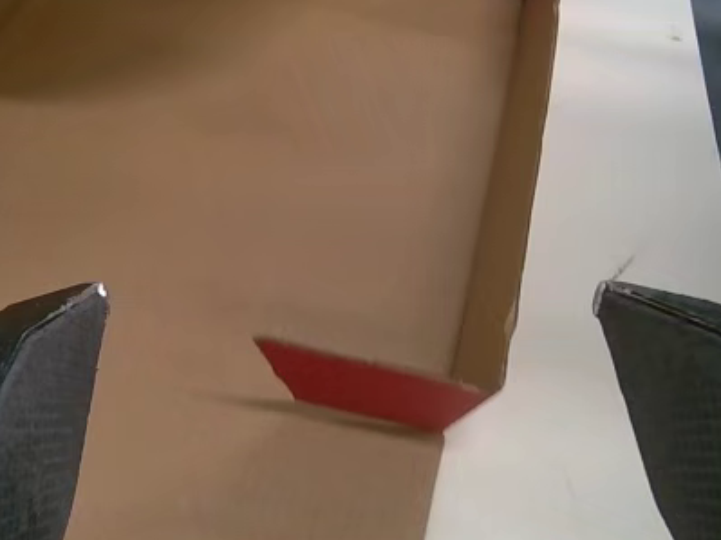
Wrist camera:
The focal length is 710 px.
From where the picture was taken, the surface at (360, 143) is about two hundred sixty-eight millimetres away.
The direct distance between the surface at (346, 273) and the surface at (403, 197) works out to thirty-nine millimetres.
Along the camera's viewing axis, the surface at (264, 528) is one hundred ninety-eight millimetres out.
